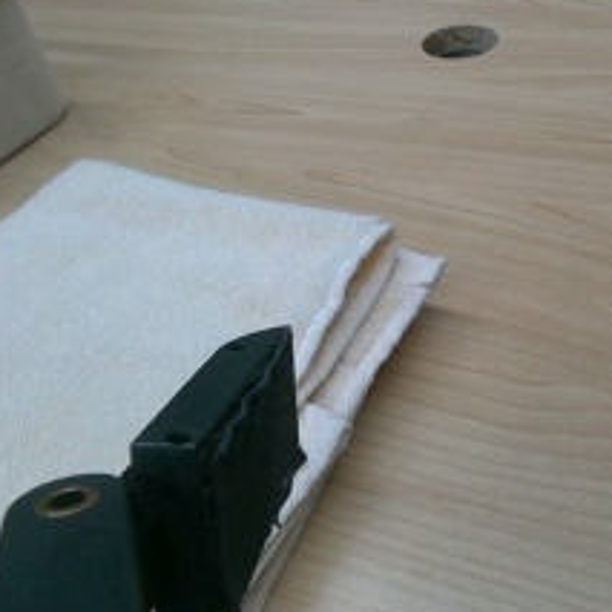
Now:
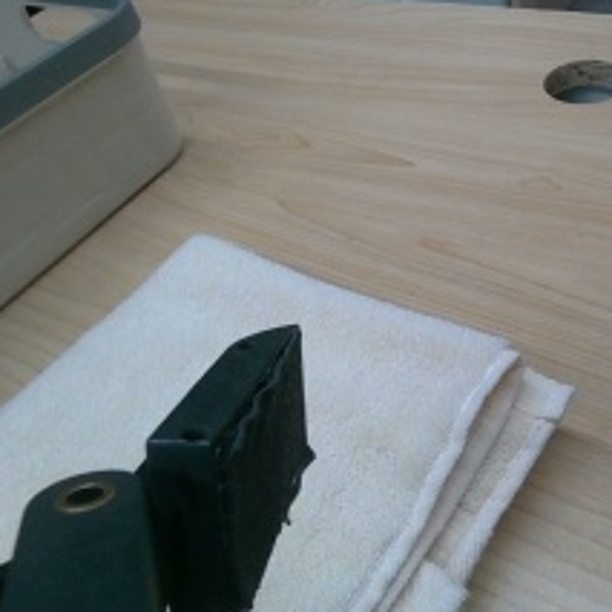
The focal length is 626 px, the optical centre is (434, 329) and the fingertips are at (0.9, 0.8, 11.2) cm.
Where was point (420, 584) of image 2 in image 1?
[305, 424]
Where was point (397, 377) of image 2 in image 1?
[279, 256]
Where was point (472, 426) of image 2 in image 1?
[349, 286]
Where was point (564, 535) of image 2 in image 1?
[442, 391]
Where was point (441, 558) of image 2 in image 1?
[323, 402]
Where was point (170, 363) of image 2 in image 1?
[52, 263]
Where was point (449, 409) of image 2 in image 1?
[327, 274]
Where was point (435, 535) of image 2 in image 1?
[317, 383]
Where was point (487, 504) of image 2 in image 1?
[366, 357]
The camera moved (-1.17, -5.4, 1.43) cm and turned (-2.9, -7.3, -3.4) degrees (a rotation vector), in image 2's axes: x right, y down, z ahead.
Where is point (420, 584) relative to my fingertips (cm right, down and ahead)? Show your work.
In image 1: (305, 424)
Lens distortion: small
Without the rotation = (305, 424) rotated by (2.9, 7.3, 3.4) degrees = (383, 385)
Shift in y = 385 - 584 = -199 px
Pixels from centre = 385 - 329 = 56 px
Depth = (focal length * move down - pixels from centre * move ahead) / shift = (626 * (-5.4) - 56 * 1.43) / (-199) = (-3380.4 - 80.08) / (-199) = -3460.48 / (-199) = 17.4 cm
Right of the camera = (x - centre x) * depth / focal length = (420 - 434) * 17.4 / 626 = -0.4 cm
Down from the camera = (y - centre y) * depth / focal length = (584 - 329) * 17.4 / 626 = 7.1 cm
Offset = (right, down, depth) - fingertips = (-0.4, 7.1, 17.4) - (0.9, 0.8, 11.2) = (-1.3, 6.3, 6.2) cm
If I closed now, would that point be between the fingertips? no
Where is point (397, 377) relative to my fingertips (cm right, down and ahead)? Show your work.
In image 1: (279, 256)
Lens distortion: small
Without the rotation = (279, 256) rotated by (2.9, 7.3, 3.4) degrees = (366, 219)
Shift in y = 219 - 377 = -158 px
Pixels from centre = 219 - 329 = -110 px
Depth = (focal length * move down - pixels from centre * move ahead) / shift = (626 * (-5.4) - (-110) * 1.43) / (-158) = (-3380.4 - (-157.3)) / (-158) = -3223.1 / (-158) = 20.4 cm
Right of the camera = (x - centre x) * depth / focal length = (397 - 434) * 20.4 / 626 = -1.2 cm
Down from the camera = (y - centre y) * depth / focal length = (377 - 329) * 20.4 / 626 = 1.6 cm
Offset = (right, down, depth) - fingertips = (-1.2, 1.6, 20.4) - (0.9, 0.8, 11.2) = (-2.1, 0.8, 9.2) cm
If I closed now, would that point be between the fingertips? no
